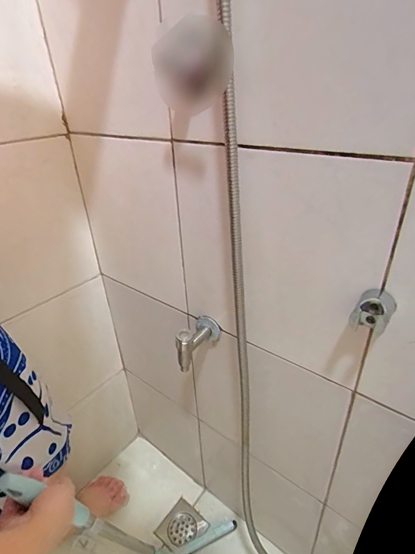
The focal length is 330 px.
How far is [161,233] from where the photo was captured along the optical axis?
1.846 ft

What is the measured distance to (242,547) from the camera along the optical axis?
2.583 ft

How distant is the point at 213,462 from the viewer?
82.8 centimetres

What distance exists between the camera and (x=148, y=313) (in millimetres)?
705

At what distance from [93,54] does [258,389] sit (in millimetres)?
591

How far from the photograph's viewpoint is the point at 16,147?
56.4cm

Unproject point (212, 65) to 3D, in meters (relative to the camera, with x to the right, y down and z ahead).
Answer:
(0.006, -0.223, 0.349)

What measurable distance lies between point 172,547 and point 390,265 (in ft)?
2.748

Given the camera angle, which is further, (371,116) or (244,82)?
(244,82)

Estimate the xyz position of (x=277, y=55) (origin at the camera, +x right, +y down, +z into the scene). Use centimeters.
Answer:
(6.3, -20.1, 30.0)

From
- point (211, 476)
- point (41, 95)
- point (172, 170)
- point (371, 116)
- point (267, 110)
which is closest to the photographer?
point (371, 116)

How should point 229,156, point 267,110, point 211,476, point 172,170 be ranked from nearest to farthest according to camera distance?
point 229,156 → point 267,110 → point 172,170 → point 211,476

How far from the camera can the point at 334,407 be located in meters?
0.487

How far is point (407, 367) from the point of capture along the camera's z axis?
0.390 meters

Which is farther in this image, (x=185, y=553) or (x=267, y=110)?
(x=185, y=553)

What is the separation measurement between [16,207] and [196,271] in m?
0.360

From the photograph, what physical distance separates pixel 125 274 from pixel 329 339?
42.9 centimetres

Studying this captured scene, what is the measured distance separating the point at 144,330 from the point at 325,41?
0.642 meters

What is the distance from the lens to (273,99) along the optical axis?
1.200 ft

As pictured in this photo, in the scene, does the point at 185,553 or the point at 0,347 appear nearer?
the point at 0,347

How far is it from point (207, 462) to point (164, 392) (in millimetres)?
218

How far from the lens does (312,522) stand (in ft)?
2.132

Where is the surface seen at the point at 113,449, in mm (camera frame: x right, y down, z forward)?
(-273, 501, 959)
